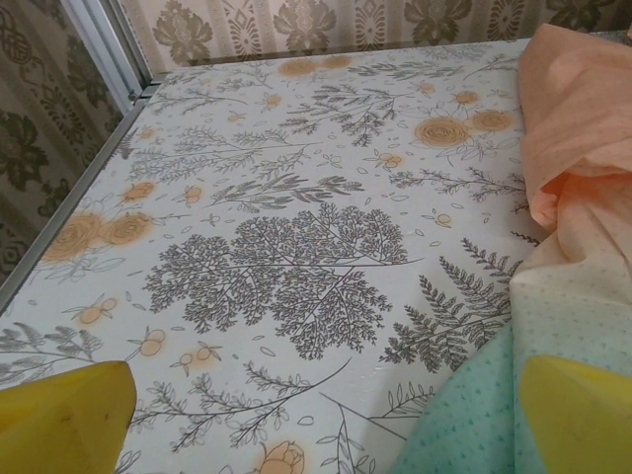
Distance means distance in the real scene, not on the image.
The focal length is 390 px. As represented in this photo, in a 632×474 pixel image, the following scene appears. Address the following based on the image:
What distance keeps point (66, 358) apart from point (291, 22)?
0.38 metres

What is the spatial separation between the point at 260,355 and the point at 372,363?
56 millimetres

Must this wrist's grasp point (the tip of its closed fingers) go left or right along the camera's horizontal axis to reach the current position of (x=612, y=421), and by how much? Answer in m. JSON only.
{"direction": "right", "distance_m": 0.048}

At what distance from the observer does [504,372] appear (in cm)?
16.4

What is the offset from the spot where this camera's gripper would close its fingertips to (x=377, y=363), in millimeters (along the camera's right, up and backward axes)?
(26, -26, -89)

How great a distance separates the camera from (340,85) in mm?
362

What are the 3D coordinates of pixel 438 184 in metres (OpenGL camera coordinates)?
(0.081, 0.036, -0.259)

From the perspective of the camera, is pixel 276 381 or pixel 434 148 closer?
pixel 276 381

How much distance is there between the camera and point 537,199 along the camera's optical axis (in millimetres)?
200

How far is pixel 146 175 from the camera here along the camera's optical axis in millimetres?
303

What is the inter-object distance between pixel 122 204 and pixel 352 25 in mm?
306

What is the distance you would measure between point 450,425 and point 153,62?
49.0cm

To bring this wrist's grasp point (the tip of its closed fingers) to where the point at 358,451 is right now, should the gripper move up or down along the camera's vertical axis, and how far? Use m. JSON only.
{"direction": "down", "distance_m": 0.055}

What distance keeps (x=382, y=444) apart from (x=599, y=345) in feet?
0.33

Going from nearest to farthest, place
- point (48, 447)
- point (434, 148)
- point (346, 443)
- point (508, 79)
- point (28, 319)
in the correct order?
point (48, 447), point (346, 443), point (28, 319), point (434, 148), point (508, 79)

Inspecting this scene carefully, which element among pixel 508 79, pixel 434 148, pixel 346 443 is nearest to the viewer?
pixel 346 443

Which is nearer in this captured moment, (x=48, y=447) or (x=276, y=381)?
(x=48, y=447)

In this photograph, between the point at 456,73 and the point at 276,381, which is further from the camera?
the point at 456,73

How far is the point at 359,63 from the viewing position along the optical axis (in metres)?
0.39

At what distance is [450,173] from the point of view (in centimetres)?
26.5

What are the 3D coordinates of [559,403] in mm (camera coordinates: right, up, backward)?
(50, -34, -79)

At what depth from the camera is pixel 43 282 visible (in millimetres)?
240

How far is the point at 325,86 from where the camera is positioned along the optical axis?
1.194 feet

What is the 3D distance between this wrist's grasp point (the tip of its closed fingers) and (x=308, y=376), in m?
0.09

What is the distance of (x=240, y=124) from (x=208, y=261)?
151 mm

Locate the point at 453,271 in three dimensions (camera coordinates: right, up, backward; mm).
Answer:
(74, -18, -212)

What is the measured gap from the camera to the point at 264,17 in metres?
0.42
